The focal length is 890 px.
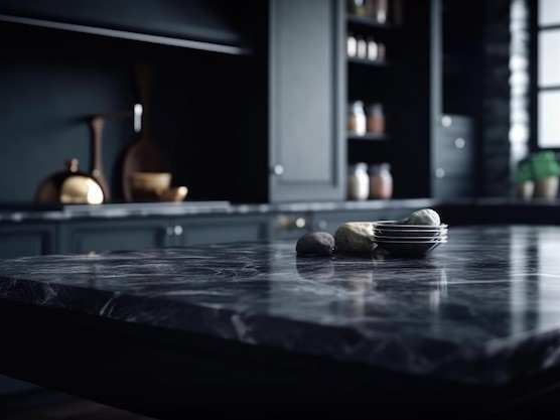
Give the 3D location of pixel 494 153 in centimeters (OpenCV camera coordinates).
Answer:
(154, -41, 643)

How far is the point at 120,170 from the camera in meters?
4.87

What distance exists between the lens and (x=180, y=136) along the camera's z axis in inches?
204

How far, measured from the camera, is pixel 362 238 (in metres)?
1.91

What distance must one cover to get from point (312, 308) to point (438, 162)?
5.04 metres

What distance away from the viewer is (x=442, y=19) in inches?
259

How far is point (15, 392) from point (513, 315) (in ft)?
10.2

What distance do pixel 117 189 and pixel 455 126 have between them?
2.52 meters

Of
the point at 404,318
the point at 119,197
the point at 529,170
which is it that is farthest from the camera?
the point at 529,170

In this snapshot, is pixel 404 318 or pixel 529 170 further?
pixel 529 170

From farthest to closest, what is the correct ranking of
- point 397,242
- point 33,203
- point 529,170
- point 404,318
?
point 529,170 > point 33,203 > point 397,242 > point 404,318

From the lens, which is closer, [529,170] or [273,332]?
[273,332]

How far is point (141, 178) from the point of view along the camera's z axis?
4556 mm

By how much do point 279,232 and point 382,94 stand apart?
1.87 meters

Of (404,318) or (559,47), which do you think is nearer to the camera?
(404,318)

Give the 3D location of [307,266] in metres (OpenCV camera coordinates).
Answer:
(0.05, 0.10, 1.65)

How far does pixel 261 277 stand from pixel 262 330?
418mm

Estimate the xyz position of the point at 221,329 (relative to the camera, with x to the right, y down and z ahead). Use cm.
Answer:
(-7, 15, 110)

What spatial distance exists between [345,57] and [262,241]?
10.7 feet

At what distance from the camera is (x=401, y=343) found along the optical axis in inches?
36.2

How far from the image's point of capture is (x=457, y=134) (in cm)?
620

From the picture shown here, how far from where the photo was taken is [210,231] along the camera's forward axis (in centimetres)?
443

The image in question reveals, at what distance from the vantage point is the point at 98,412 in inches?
136
